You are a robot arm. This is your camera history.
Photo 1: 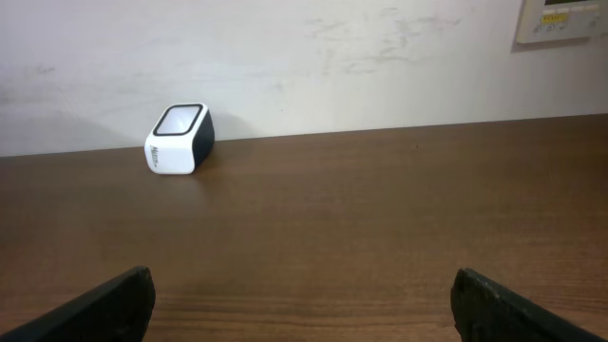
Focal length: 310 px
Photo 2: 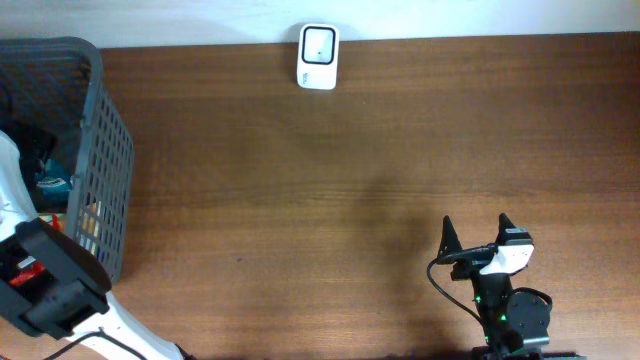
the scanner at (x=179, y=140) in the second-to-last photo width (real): 11.7 cm
